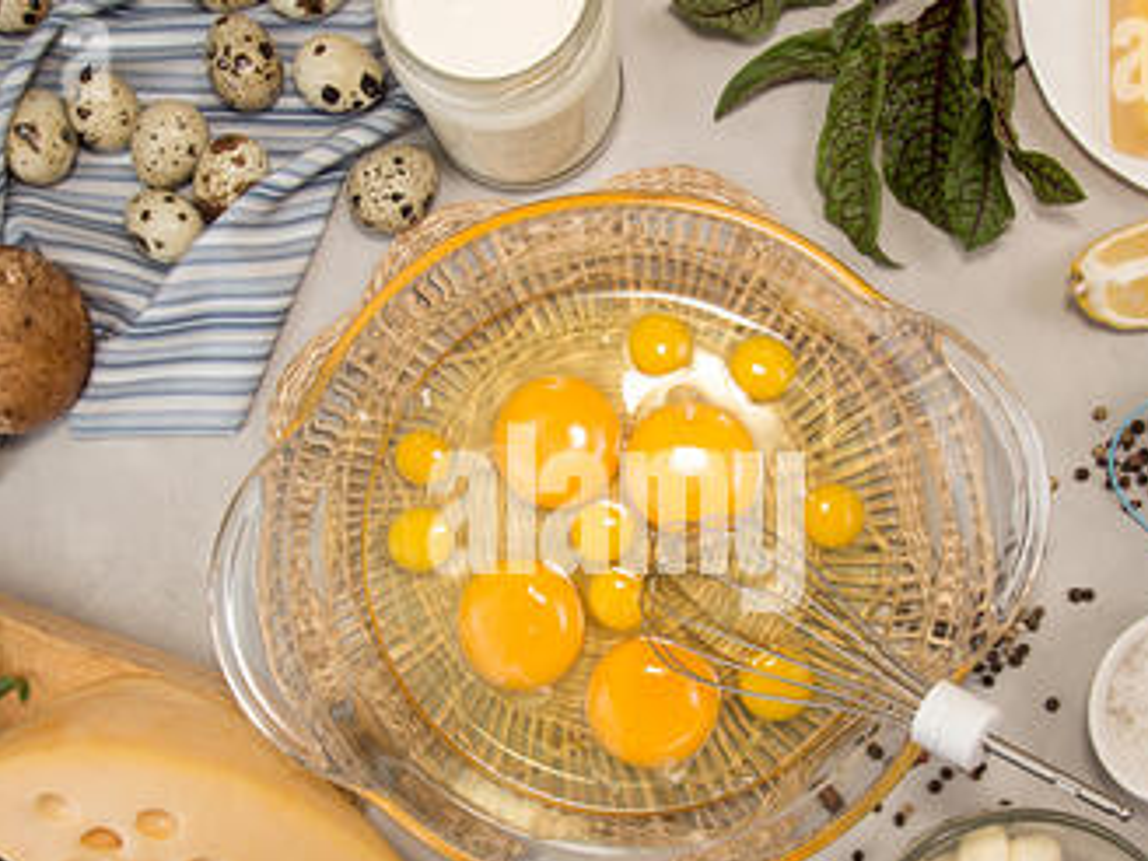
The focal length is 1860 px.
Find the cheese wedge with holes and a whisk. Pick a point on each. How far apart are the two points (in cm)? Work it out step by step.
Cheese wedge with holes: pixel (183, 834), depth ≈ 57.3 cm
Whisk: pixel (824, 666), depth ≈ 58.8 cm
Gap across the image ≈ 20.5 cm
Depth gap = 58.8 − 57.3 = 1.5 cm
Total distance = √(gap across the image² + depth gap²) = √(20.5² + 1.5²) = 20.6 cm
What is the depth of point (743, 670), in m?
0.58
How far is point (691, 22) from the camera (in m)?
0.64
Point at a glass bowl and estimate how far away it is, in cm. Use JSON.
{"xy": [540, 754], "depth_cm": 61.4}
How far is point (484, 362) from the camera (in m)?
0.62
